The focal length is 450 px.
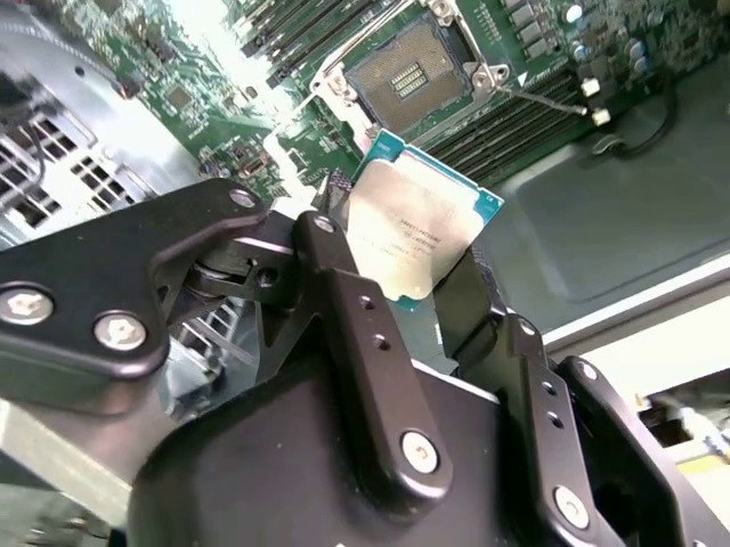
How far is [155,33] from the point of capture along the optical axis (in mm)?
256

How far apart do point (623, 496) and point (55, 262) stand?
0.113 meters

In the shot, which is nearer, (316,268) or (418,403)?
(418,403)

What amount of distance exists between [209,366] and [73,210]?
130mm

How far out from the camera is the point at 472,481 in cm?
7.2

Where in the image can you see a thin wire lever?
(548, 101)

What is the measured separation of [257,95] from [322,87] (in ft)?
0.135

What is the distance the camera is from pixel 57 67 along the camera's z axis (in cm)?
28.1

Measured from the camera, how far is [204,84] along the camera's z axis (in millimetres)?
272

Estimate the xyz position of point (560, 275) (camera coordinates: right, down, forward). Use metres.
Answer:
(0.096, 0.002, 0.220)

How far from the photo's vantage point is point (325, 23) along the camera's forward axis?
0.249 meters

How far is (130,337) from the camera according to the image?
0.202 ft

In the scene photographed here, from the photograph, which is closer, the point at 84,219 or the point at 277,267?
the point at 277,267

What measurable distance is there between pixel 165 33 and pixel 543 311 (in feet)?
0.836

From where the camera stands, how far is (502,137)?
11.23 inches

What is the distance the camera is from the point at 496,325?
0.126 metres

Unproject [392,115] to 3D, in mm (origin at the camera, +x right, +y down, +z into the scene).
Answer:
(18, -96, 278)

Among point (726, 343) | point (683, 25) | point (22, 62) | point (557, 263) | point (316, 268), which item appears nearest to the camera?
point (316, 268)

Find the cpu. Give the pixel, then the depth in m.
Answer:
[416,233], 0.145 m
